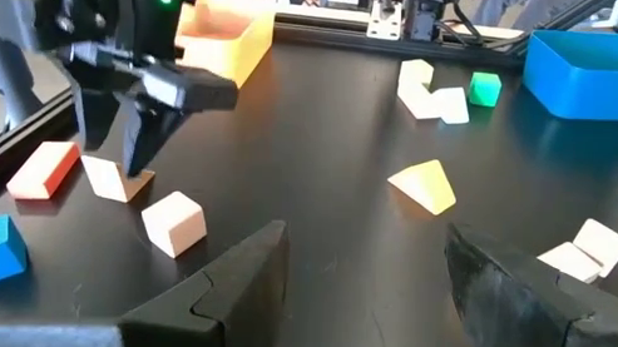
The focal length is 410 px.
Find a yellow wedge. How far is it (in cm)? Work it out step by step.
Position in the image: (423, 183)
Edges: (411, 165), (435, 215)
Size in the image = √((435 - 411)² + (215 - 165)²) = 55 px
Actual size ≈ 4.9 cm
Depth = focal length × actual size / size in the image = 410 × 4.9 / 55 = 36.5 cm
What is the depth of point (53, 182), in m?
0.335
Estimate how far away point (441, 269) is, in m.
0.298
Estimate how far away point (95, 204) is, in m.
0.331
